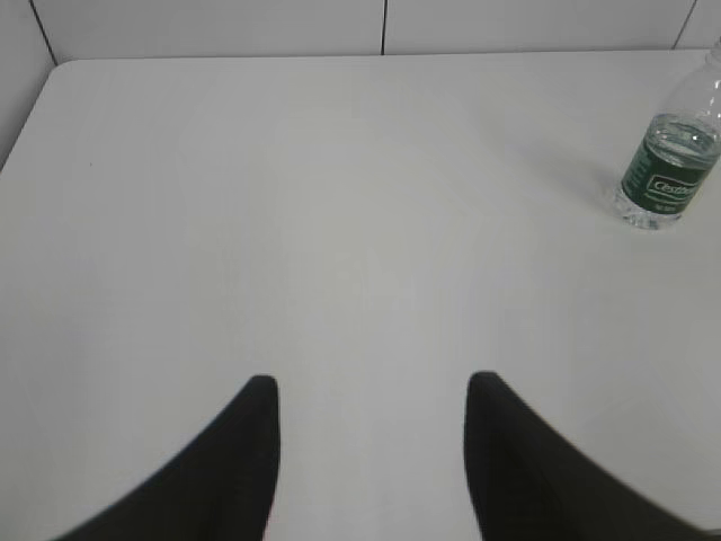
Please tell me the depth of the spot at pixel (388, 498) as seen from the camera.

31.2 cm

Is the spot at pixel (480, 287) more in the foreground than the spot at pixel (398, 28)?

Yes

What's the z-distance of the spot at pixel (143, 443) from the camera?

32.8 cm

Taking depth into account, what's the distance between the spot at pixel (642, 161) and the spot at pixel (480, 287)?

17.6 cm

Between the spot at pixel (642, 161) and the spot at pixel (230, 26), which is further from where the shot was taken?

The spot at pixel (230, 26)

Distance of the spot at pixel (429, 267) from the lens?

43.2 cm

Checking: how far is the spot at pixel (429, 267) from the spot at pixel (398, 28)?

34.2 cm

